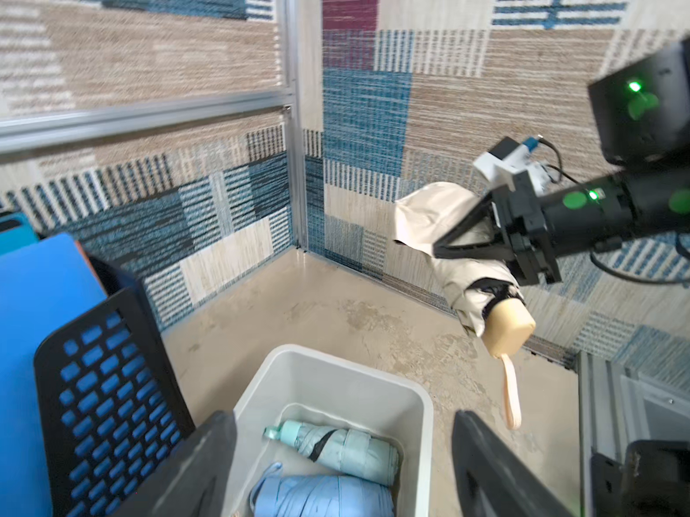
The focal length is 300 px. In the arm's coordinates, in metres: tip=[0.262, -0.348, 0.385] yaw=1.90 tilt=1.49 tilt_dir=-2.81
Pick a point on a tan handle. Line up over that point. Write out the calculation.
Tan handle: pixel (508, 331)
Spot straight below the gripper: below the picture
Offset right in the picture ≈ 0.129 m
Offset up in the picture ≈ 0.119 m
Picture right, in the arm's axes = (cos(yaw), sin(yaw)) = (cos(1.90), sin(1.90)) = (-0.323, 0.946)
Picture up, in the arm's axes = (-sin(yaw), cos(yaw)) = (-0.946, -0.323)
Move = offset right × picture right + offset up × picture up = 0.129 × (-0.323, 0.946) + 0.119 × (-0.946, -0.323) = (-0.154, 0.084) m
New position = tip + move = (0.262, -0.348) + (-0.154, 0.084) = (0.108, -0.264) m
Length of the move = √((-0.154)² + 0.084²) = 0.175 m
Lined up to begin with (within 0.02 m)? 0.175 ≥ 0.02, so no
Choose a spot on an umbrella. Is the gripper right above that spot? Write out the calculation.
Umbrella: pixel (459, 283)
Spot straight below the gripper: below the picture
Offset right in the picture ≈ 0.104 m
Offset up in the picture ≈ 0.164 m
Picture right, in the arm's axes = (cos(yaw), sin(yaw)) = (cos(1.90), sin(1.90)) = (-0.323, 0.946)
Picture up, in the arm's axes = (-sin(yaw), cos(yaw)) = (-0.946, -0.323)
Move = offset right × picture right + offset up × picture up = 0.104 × (-0.323, 0.946) + 0.164 × (-0.946, -0.323) = (-0.189, 0.045) m
New position = tip + move = (0.262, -0.348) + (-0.189, 0.045) = (0.073, -0.303) m
Length of the move = √((-0.189)² + 0.045²) = 0.194 m
Lined up (within 0.02 m)? 0.194 ≥ 0.02, so no
